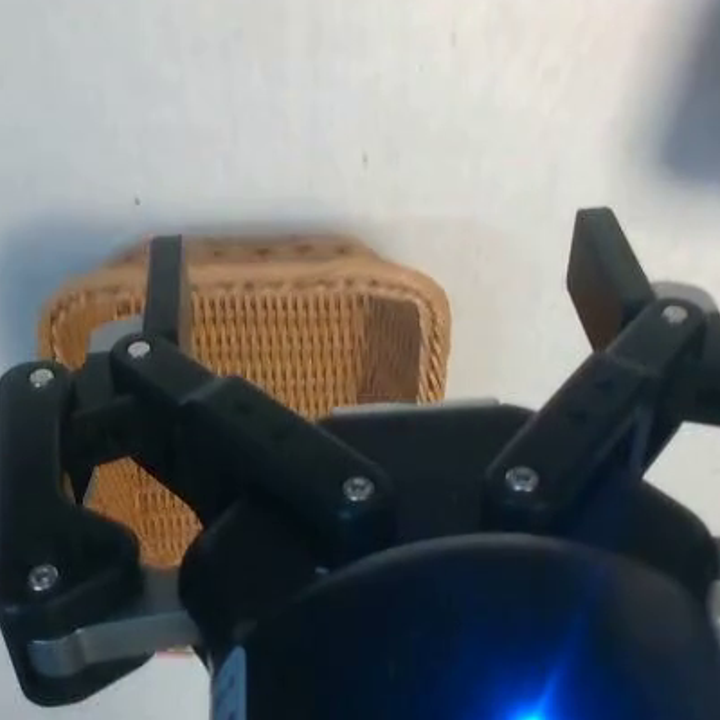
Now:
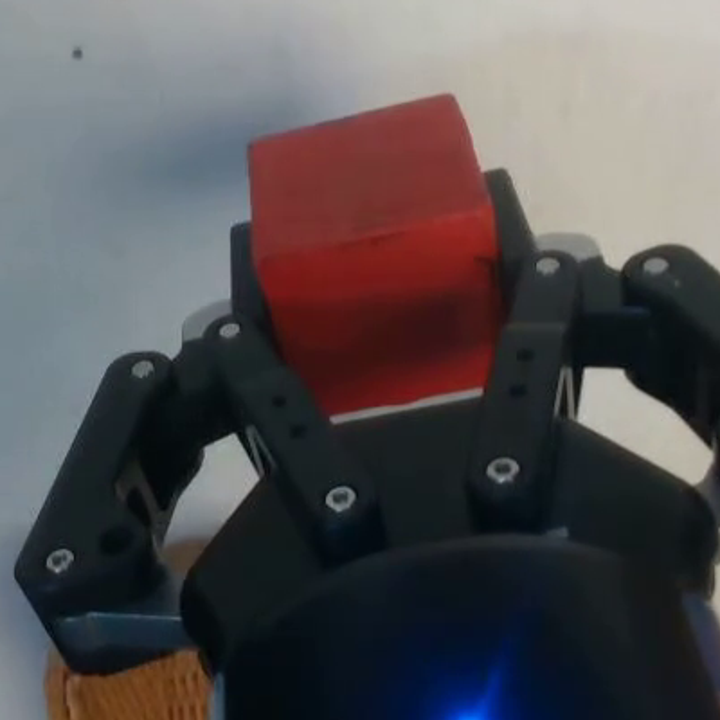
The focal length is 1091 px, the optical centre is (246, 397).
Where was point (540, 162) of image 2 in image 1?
out of view
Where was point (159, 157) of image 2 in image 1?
out of view
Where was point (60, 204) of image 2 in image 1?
out of view
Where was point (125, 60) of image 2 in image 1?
out of view
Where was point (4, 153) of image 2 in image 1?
out of view
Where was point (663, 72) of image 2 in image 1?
out of view
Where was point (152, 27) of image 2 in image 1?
out of view
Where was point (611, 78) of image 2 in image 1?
out of view
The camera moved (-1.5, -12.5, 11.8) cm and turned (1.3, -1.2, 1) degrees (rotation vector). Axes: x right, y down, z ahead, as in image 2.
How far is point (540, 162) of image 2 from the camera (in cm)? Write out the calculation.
Same point in image 1: out of view, so can't triangulate
Depth ~ 32.8 cm
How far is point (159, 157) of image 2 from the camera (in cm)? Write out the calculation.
Same point in image 1: out of view, so can't triangulate
Depth ~ 32.4 cm
